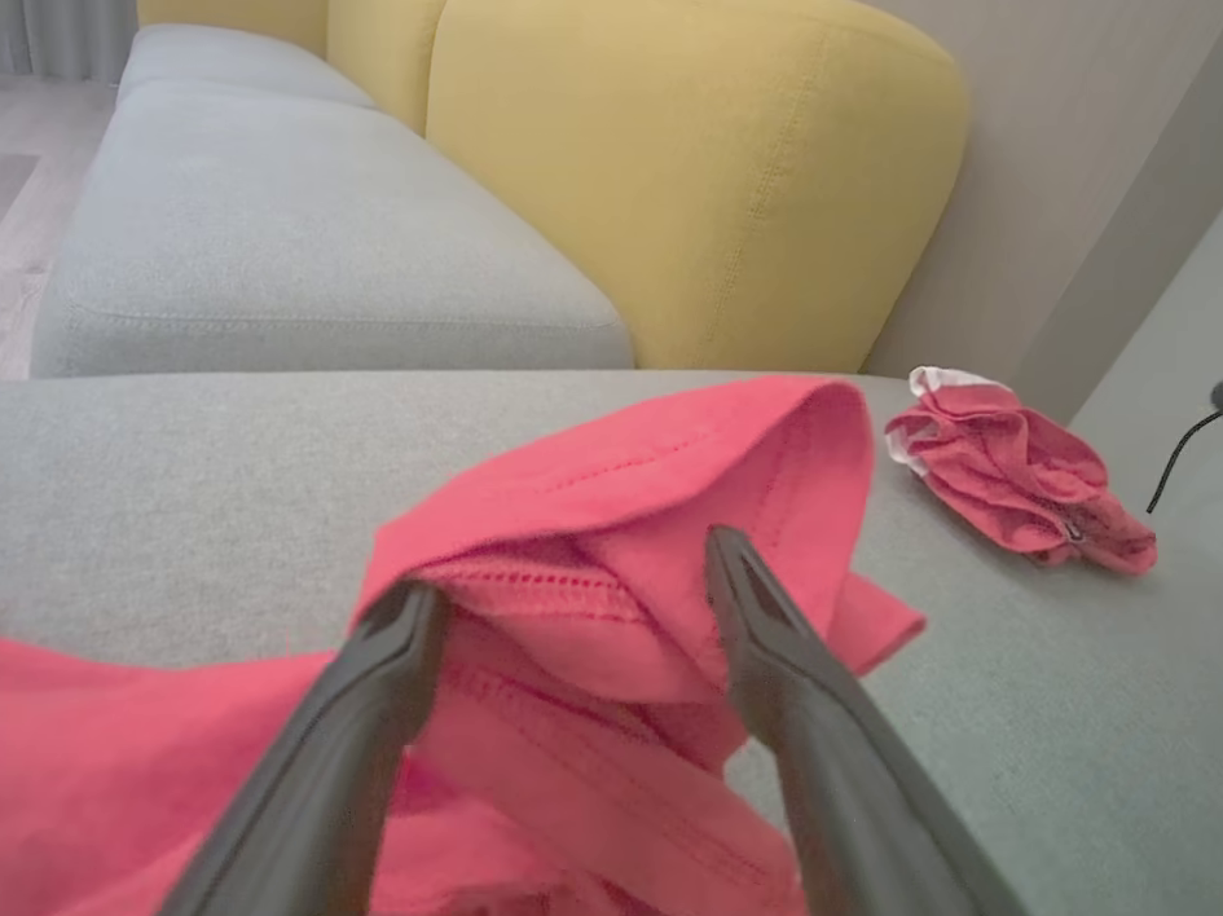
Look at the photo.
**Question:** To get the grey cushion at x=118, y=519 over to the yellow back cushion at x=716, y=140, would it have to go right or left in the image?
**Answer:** right

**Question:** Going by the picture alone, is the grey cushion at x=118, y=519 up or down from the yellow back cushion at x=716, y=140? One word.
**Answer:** down

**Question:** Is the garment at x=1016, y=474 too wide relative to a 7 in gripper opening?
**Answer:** no

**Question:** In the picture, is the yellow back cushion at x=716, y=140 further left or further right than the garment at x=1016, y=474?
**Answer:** left

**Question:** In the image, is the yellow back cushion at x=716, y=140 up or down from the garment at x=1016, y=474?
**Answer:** up

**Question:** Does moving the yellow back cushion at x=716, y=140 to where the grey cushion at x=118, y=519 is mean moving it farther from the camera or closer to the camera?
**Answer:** closer

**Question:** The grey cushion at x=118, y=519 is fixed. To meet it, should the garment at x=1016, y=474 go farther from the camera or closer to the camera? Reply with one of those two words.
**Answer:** closer

